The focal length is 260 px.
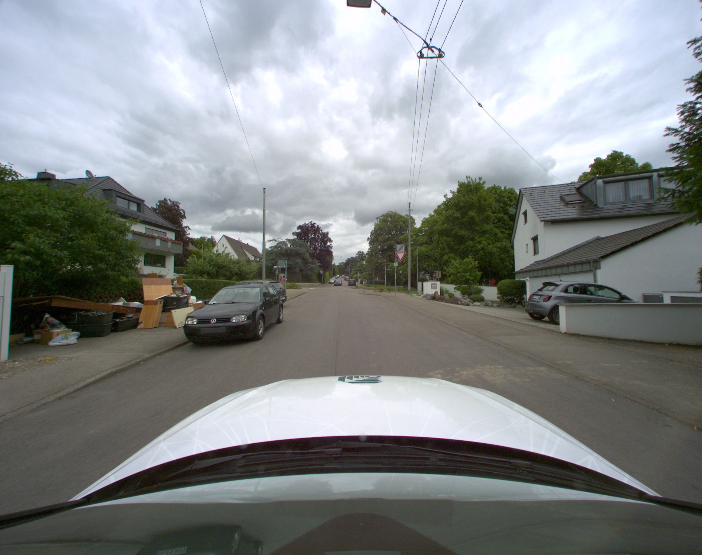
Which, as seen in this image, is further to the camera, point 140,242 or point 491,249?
point 491,249

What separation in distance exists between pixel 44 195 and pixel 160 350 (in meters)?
4.29

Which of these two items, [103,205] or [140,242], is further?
[140,242]

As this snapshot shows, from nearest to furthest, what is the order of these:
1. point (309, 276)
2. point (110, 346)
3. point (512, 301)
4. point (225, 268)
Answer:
point (110, 346) < point (512, 301) < point (225, 268) < point (309, 276)

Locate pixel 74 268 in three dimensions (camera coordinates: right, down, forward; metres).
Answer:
(-7.55, -0.21, 7.05)

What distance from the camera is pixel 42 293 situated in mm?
6677

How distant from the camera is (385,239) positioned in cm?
5735

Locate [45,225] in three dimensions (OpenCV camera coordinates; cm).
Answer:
(-668, -107, 564)

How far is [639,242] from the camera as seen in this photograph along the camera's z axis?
10381 millimetres

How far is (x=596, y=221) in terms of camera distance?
16.2 meters

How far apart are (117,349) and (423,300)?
51.1 ft

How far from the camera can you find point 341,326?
8367 mm

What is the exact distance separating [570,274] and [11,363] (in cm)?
1863

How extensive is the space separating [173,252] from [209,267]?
1138cm

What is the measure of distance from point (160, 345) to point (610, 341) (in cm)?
1084

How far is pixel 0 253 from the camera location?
5.77 meters

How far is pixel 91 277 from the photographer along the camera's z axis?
677 centimetres

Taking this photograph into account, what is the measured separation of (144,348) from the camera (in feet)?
19.0

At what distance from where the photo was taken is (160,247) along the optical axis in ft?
95.7

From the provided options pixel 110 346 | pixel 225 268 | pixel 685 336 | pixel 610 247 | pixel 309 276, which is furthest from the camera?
pixel 309 276

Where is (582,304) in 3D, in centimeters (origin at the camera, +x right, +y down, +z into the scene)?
(602, 75, 698)

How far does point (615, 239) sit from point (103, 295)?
21.5 meters

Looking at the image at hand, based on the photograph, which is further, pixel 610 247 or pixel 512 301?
pixel 512 301
